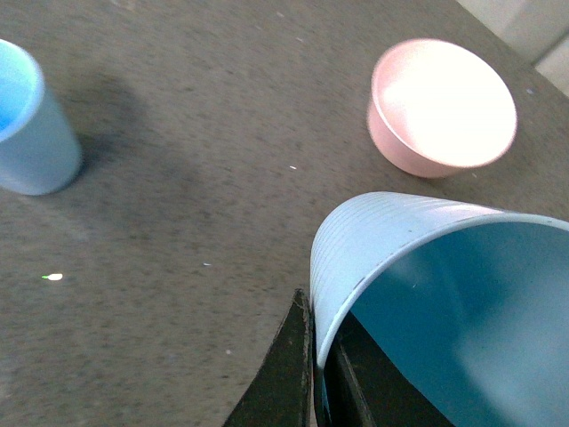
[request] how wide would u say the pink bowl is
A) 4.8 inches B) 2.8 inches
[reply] A) 4.8 inches
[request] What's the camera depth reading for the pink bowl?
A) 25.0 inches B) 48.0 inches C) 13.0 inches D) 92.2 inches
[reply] C) 13.0 inches
